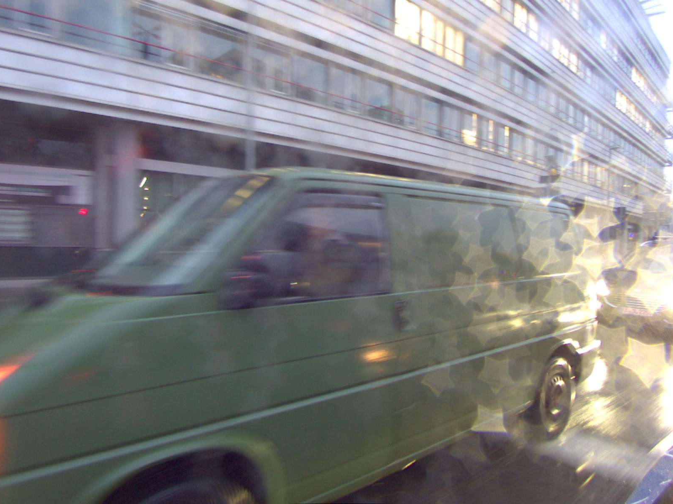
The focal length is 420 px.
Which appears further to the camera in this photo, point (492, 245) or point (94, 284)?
point (492, 245)

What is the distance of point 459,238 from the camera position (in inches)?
102

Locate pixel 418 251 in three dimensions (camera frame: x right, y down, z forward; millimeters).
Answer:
(427, -2, 2177)

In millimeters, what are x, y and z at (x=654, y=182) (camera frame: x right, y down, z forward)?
(32697, -6921, 42361)

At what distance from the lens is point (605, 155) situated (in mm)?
30599

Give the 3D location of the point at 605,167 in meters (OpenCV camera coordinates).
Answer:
(20.46, -6.20, 31.42)

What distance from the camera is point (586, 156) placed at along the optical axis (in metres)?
28.3

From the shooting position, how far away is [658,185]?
4404cm

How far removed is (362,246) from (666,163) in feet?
191

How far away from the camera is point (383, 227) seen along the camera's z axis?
8.11ft

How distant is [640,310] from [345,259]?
7.23m

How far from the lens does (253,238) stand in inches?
70.1

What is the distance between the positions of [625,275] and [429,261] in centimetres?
689

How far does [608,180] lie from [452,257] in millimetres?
36162

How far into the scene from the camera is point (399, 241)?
2.31 meters

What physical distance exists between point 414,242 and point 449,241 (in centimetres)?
32

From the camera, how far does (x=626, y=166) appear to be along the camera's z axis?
34.4 metres

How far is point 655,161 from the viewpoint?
42.3 metres

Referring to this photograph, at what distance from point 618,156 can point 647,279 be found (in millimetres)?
31846

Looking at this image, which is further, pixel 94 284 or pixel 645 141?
pixel 645 141

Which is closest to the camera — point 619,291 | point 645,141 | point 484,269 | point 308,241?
point 308,241

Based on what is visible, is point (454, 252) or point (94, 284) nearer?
point (94, 284)

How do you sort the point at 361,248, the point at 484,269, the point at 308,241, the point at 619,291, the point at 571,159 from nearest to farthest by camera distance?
the point at 308,241, the point at 361,248, the point at 484,269, the point at 619,291, the point at 571,159
